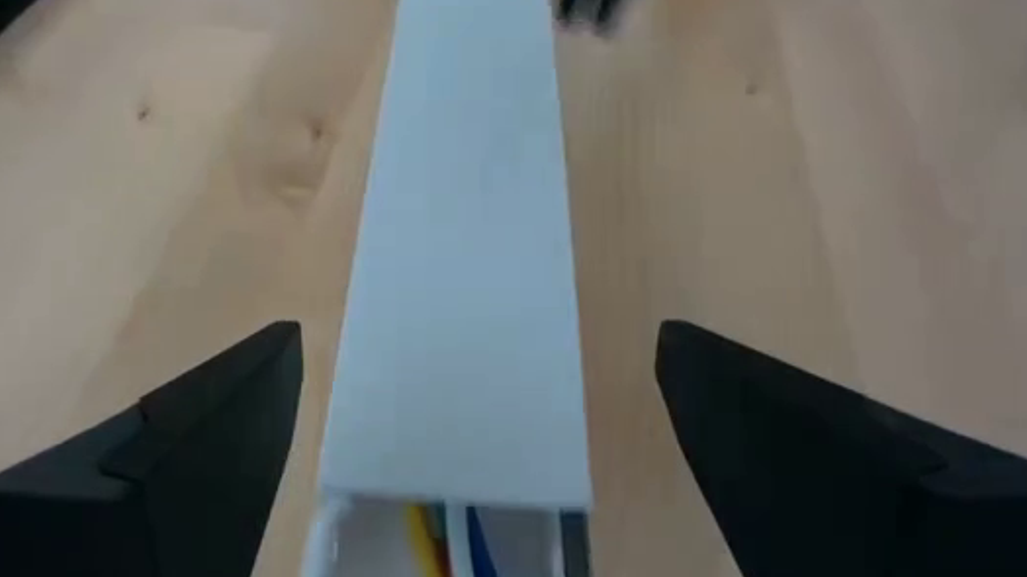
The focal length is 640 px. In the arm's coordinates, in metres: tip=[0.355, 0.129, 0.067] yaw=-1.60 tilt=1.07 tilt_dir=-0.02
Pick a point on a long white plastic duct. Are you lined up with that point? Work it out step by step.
Long white plastic duct: at (466, 253)
Going straight down, the gripper lands at: (486, 379)
Offset right in the image ≈ -0.003 m
Offset up in the image ≈ 0.027 m
Image right, in the arm's axes = (cos(yaw), sin(yaw)) = (cos(-1.60), sin(-1.60)) = (-0.029, -1.000)
Image up, in the arm's axes = (-sin(yaw), cos(yaw)) = (1.000, -0.029)
Move = offset right × image right + offset up × image up = -0.003 × (-0.029, -1.000) + 0.027 × (1.000, -0.029) = (0.027, 0.002) m
Goal = tip + move = (0.355, 0.129) + (0.027, 0.002) = (0.382, 0.131) m
Distance to move = √(0.027² + 0.002²) = 0.027 m
Lined up (within 0.02 m)? 0.027 ≥ 0.02, so no
